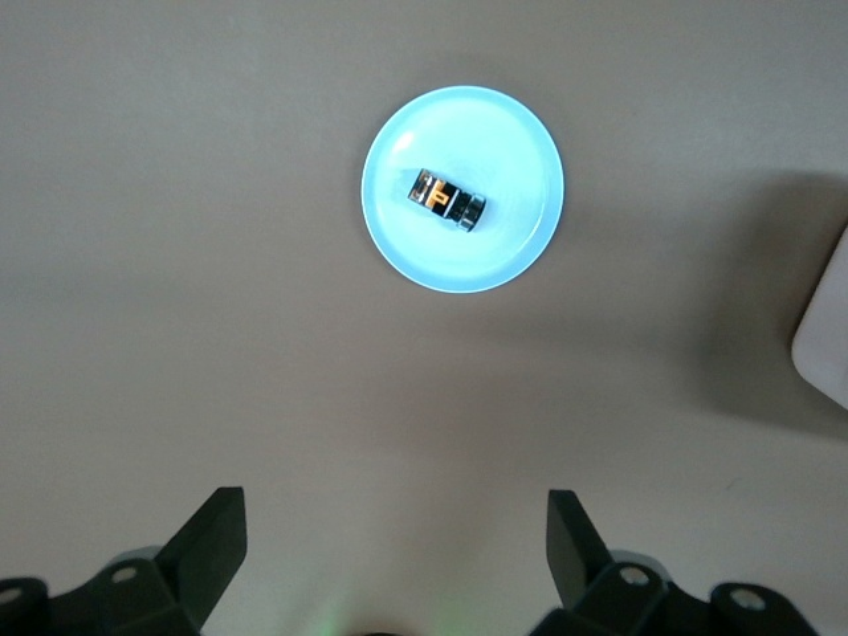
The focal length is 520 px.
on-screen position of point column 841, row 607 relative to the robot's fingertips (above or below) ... below
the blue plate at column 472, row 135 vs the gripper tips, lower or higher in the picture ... higher
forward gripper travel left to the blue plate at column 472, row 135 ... 32.4 centimetres
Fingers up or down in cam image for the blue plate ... up
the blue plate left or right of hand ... right
